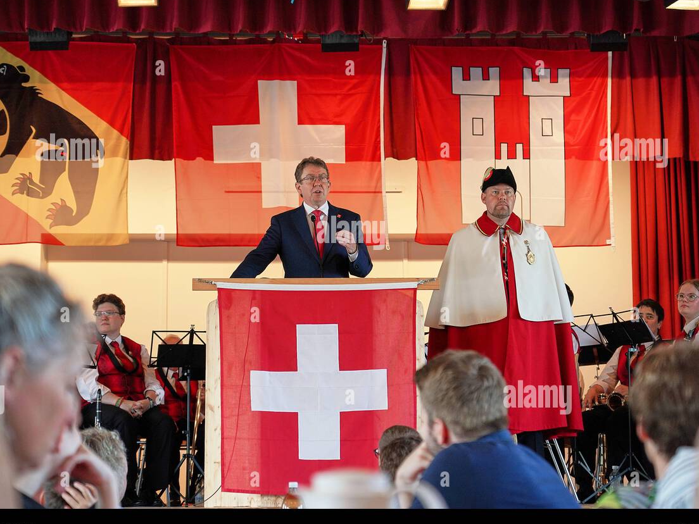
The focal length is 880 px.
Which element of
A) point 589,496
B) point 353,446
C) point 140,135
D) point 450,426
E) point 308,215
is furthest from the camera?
point 140,135

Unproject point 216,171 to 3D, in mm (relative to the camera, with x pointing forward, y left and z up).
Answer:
(6010, 912, 622)

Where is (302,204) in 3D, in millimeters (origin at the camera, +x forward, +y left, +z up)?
(4258, 226, 281)

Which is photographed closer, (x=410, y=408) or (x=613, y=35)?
(x=410, y=408)

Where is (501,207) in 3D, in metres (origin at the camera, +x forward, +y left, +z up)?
(4.16, -0.72, 0.26)

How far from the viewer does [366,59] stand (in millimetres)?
6075

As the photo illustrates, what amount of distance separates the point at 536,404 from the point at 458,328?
1.64 feet

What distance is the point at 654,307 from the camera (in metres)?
5.97

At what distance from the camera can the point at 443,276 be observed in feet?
13.9

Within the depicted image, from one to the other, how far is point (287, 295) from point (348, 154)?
2.72 m

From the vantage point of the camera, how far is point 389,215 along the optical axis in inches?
311

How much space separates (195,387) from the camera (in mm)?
5794

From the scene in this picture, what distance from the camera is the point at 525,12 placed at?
5.68 m

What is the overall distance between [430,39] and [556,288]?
3.11 m

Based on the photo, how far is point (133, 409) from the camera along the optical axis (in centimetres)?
491

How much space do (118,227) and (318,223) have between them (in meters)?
2.27

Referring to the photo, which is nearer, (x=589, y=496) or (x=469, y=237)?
(x=469, y=237)

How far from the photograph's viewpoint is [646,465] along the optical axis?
519cm

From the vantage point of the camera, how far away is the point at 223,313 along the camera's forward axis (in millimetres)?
3497

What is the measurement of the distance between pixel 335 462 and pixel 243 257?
4.86 m

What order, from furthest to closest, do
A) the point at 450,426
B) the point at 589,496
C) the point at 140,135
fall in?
1. the point at 140,135
2. the point at 589,496
3. the point at 450,426

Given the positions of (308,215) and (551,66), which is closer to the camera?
(308,215)
